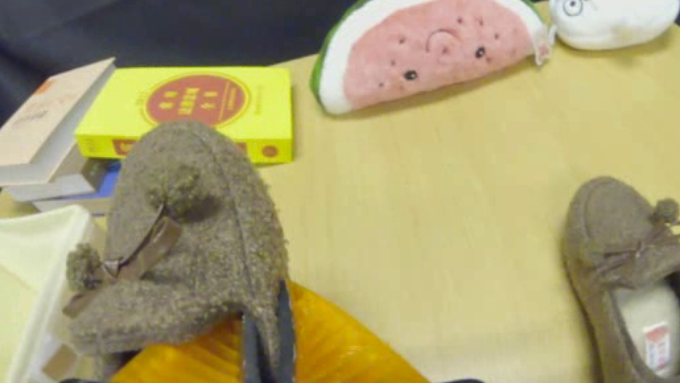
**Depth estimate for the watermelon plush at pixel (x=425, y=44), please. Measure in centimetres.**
Close to 45.9 centimetres.

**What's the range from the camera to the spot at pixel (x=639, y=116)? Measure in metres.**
The spot at pixel (x=639, y=116) sits about 0.407 metres away.

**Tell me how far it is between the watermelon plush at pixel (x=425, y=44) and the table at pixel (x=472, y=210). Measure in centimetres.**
roughly 22.7 centimetres

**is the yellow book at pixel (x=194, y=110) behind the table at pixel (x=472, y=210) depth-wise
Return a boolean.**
True

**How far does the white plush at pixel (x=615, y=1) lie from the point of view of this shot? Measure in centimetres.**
Its depth is about 41.1 centimetres.

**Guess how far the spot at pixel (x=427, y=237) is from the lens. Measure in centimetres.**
Its depth is about 37.9 centimetres.

